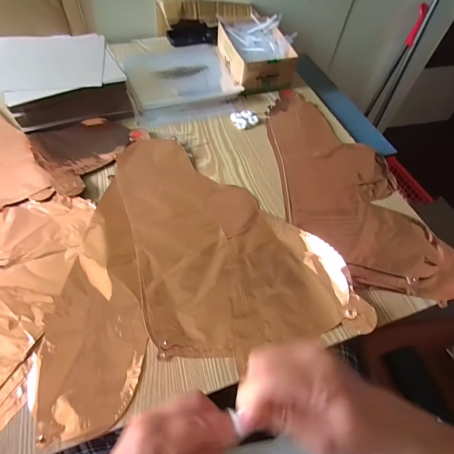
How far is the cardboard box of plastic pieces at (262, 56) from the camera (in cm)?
65.8
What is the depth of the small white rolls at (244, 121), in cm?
58.5
